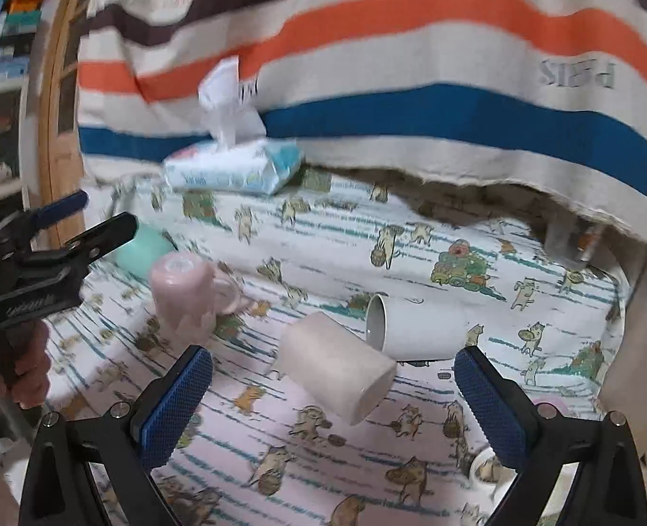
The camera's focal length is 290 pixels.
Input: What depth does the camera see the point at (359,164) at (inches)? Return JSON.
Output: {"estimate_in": 15.8}
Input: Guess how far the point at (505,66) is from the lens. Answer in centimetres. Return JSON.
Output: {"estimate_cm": 21.8}
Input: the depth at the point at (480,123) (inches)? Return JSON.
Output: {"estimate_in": 9.9}
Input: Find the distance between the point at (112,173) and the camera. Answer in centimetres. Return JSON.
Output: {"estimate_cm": 44.8}
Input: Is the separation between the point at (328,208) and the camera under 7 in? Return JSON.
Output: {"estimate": false}
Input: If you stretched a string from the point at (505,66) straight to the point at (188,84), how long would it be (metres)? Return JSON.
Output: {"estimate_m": 0.461}
